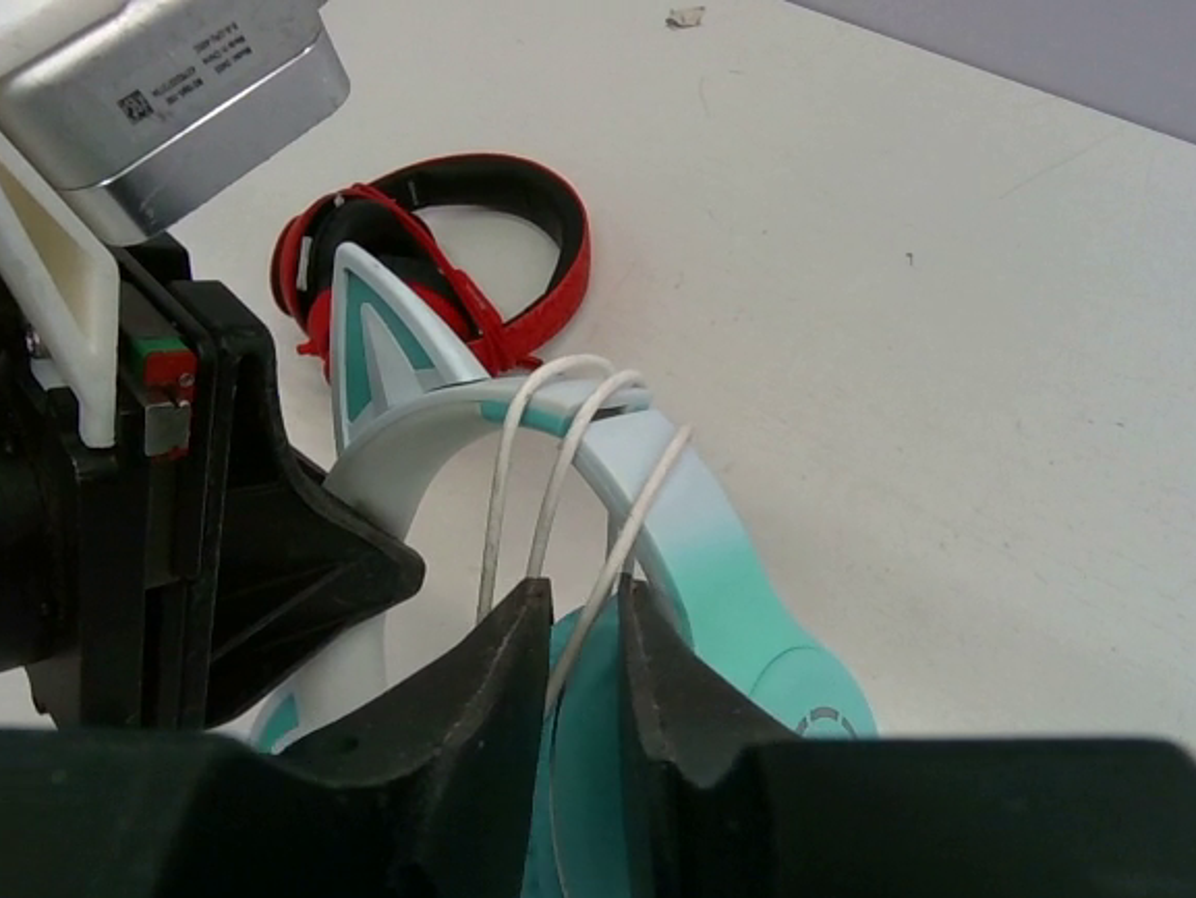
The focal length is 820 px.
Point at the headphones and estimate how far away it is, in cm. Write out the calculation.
Position in the image: (374, 216)
Edge pixels: (272, 264), (589, 264)
Apparent size = 589 - 272 = 317 px
True size: about 17.3 cm
Distance from the camera = focal length * true size / apparent size = 820 * 17.3 / 317 = 44.8 cm
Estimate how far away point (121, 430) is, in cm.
12.3
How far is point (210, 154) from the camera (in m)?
0.11
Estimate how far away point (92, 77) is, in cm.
9.4
